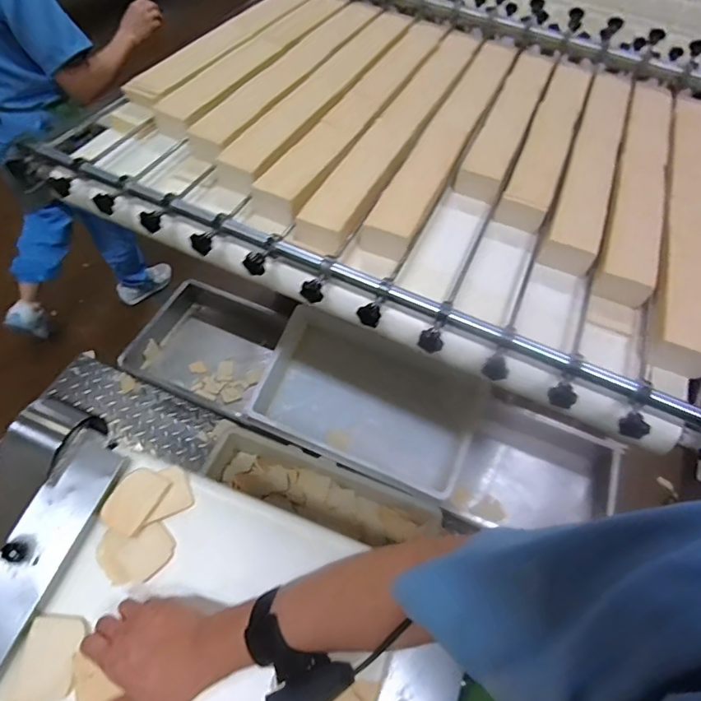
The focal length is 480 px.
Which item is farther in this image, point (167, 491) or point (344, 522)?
point (344, 522)

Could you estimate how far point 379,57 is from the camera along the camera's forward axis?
1.059 metres

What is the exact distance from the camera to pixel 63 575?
1.811 feet

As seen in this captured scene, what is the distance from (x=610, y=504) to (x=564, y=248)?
1.159m

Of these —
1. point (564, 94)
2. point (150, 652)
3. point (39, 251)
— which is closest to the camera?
point (150, 652)

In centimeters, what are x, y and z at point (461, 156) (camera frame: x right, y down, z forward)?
(20.6, -36.0, 89.6)

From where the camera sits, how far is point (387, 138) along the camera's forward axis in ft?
2.992

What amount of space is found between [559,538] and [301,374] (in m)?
1.453

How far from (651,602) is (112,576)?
1.848 feet

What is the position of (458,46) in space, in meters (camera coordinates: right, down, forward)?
(0.251, -0.706, 1.120)

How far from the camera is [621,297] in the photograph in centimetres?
74.8

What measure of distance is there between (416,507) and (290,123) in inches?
40.75

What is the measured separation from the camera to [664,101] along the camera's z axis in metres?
1.034

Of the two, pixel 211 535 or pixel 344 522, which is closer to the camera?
pixel 211 535

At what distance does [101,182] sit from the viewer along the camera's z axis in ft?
2.671

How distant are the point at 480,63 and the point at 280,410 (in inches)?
44.77

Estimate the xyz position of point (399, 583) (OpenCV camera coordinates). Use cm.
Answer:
(3.3, 15.7, 32.4)

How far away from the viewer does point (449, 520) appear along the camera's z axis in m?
1.443

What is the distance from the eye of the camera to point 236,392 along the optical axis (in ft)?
5.485

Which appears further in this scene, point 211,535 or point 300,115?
point 300,115

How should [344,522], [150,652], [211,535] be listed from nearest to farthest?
[150,652] < [211,535] < [344,522]

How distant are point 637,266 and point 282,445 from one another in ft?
3.392

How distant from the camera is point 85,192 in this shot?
0.858 m
